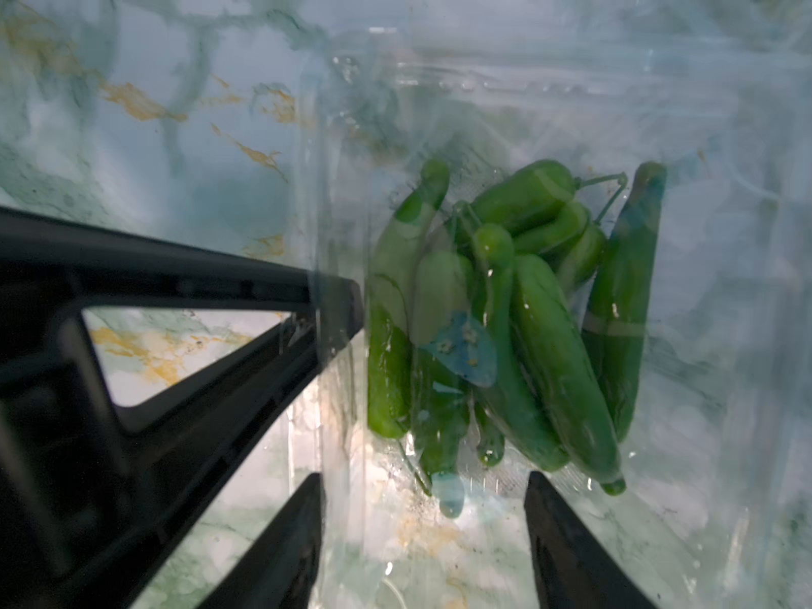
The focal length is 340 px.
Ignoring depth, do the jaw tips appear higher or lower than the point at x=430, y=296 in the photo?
Lower.
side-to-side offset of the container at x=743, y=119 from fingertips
Right: 136 millimeters.
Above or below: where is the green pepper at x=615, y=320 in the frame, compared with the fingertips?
Above.
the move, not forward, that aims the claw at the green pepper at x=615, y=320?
Right: 69 millimeters and up: 29 millimeters.
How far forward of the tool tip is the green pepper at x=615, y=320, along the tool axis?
40 millimeters.
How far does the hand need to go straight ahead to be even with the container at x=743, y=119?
95 millimeters.
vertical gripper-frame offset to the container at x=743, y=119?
Up: 87 millimeters.
